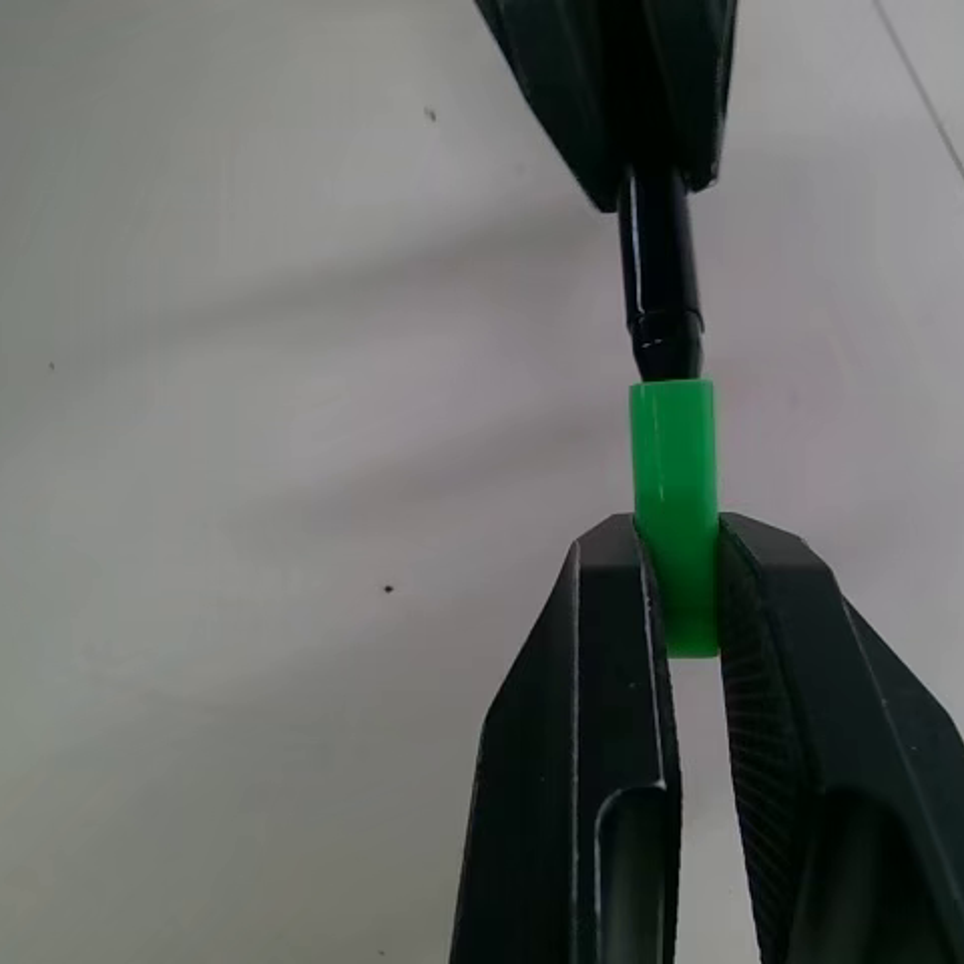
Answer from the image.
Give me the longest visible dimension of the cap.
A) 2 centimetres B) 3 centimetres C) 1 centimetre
B

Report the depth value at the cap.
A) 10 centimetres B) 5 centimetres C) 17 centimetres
A

